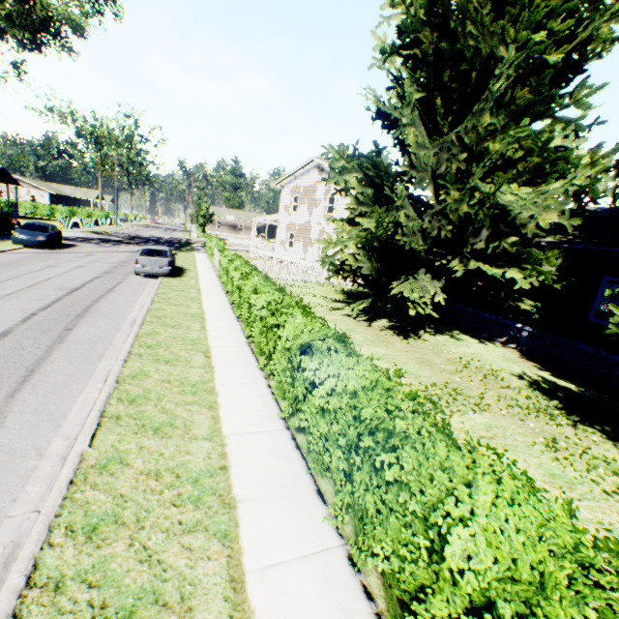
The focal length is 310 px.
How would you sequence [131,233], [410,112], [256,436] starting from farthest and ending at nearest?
1. [131,233]
2. [410,112]
3. [256,436]

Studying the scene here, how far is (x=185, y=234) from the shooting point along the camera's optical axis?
6188 cm

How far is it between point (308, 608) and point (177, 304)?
11.3m

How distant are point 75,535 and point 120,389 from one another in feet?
10.3

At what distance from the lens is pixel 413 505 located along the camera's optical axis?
263 centimetres

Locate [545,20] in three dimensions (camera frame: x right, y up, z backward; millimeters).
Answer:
(7217, 8811, -9445)

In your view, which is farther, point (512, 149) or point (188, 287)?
point (188, 287)

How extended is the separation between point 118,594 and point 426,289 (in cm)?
1140

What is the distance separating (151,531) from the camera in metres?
3.46

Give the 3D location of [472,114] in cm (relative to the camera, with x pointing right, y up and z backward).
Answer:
(476, 569, -904)

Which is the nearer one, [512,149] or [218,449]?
[218,449]

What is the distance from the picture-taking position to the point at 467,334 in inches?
582

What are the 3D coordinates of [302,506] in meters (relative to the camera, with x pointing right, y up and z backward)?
(-0.10, -2.58, -4.06)

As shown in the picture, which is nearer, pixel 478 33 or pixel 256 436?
pixel 256 436

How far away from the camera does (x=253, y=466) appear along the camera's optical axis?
4.61m

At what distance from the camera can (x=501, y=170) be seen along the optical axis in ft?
36.5

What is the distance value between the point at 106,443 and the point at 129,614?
2.50 metres

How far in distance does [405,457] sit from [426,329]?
41.3 ft

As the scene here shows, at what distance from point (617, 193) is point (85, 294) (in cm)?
1935

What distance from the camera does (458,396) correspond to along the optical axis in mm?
8117

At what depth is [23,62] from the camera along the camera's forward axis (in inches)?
971

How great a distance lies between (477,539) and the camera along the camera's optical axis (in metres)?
2.12

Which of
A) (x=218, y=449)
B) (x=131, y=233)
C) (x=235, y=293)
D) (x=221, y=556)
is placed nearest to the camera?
(x=221, y=556)
